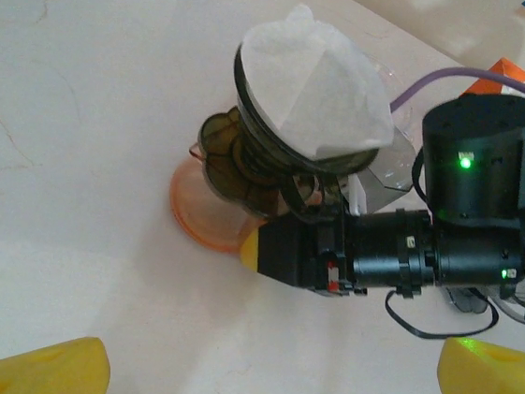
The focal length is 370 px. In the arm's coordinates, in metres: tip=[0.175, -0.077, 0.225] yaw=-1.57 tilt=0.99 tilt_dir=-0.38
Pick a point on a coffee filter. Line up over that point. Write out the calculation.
Coffee filter: at (314, 84)
Where the gripper would land: (130, 379)
Error right in the image ≈ 0.047 m
Error up in the image ≈ 0.145 m
Image right, in the arm's axes = (cos(yaw), sin(yaw)) = (cos(-1.57), sin(-1.57)) = (0.001, -1.000)
Image up, in the arm's axes = (-sin(yaw), cos(yaw)) = (1.000, 0.001)
Move = error right * image right + error up * image up = 0.047 * (0.001, -1.000) + 0.145 * (1.000, 0.001) = (0.145, -0.047) m
Target = tip + move = (0.175, -0.077) + (0.145, -0.047) = (0.320, -0.124) m
Distance to move = sqrt(0.145^2 + (-0.047)^2) = 0.152 m
Lined up to begin with (within 0.02 m)? 0.152 >= 0.02, so no
